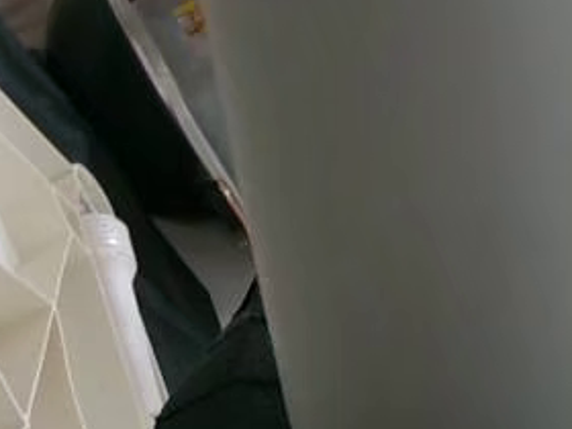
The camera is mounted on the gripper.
| point (x=50, y=97) depth | 0.76 m. |
| point (x=117, y=35) depth from viewpoint | 0.84 m. |
| farther from viewpoint point (x=174, y=413) vs point (x=90, y=33) | Point (x=90, y=33). |
| range offset point (x=203, y=156) behind point (x=452, y=72) | 0.81 m. |
